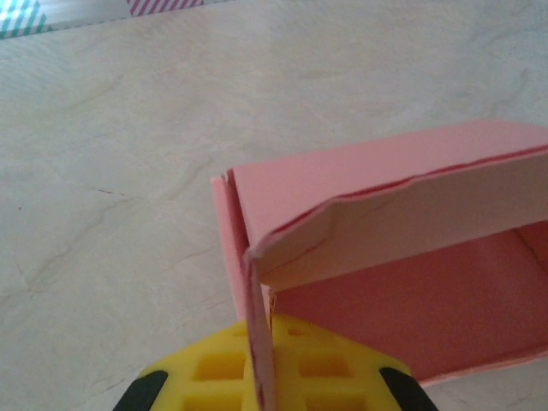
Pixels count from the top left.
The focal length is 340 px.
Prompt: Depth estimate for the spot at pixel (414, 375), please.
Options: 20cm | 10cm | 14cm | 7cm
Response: 14cm

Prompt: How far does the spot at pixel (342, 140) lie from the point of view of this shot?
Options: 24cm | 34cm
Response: 24cm

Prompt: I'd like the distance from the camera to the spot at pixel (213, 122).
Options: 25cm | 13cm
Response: 25cm

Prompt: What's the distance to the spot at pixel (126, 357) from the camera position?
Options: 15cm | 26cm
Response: 15cm

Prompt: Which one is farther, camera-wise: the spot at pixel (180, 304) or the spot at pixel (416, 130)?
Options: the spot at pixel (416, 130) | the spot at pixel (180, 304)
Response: the spot at pixel (416, 130)

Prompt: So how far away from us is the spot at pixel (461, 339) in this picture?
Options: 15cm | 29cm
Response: 15cm

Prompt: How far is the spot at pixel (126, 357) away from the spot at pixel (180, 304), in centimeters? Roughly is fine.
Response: 3cm

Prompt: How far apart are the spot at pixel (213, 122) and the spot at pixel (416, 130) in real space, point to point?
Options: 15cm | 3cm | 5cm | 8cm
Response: 15cm

